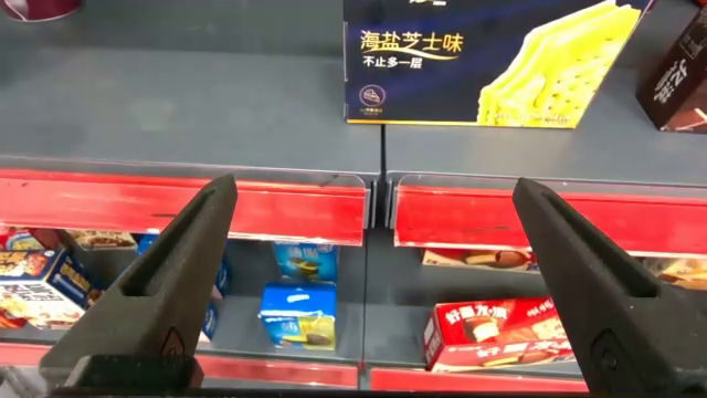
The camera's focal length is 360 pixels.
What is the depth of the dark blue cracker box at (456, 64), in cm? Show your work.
Actual size ~ 16.4 cm
Edge pixels: (344, 64), (612, 64)
Apparent size = 612 - 344 = 268 px
Depth = focal length * actual size / apparent size = 360 * 16.4 / 268 = 22.0 cm
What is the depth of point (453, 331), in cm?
46.6
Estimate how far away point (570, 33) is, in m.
0.21
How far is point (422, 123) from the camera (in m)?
0.26
